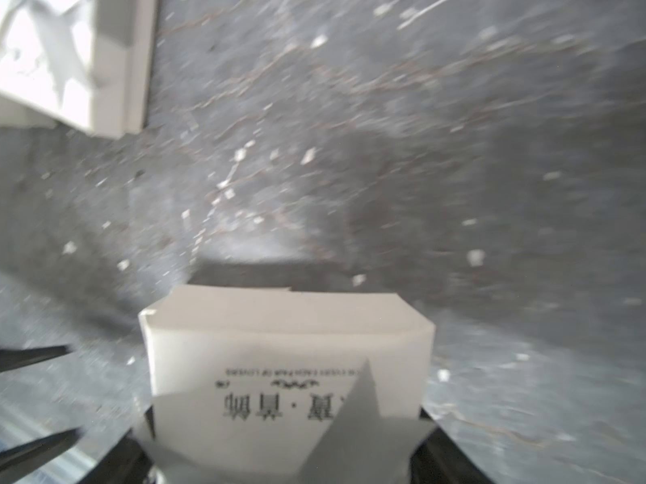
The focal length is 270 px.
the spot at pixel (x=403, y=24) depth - 0.112 m
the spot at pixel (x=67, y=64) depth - 0.103 m
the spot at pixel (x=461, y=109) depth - 0.115 m
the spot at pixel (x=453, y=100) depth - 0.115 m
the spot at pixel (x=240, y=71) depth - 0.128 m
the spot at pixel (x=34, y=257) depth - 0.186 m
